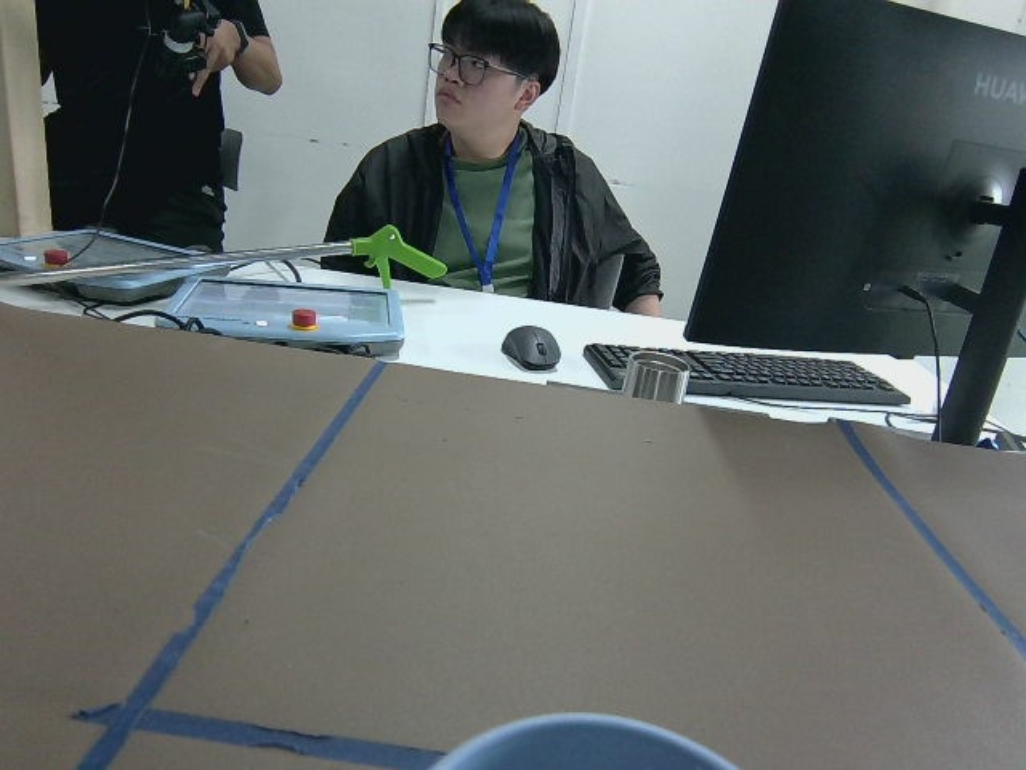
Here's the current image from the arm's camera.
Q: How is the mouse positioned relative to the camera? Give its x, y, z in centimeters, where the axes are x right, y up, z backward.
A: 2.4, 5.0, -99.8
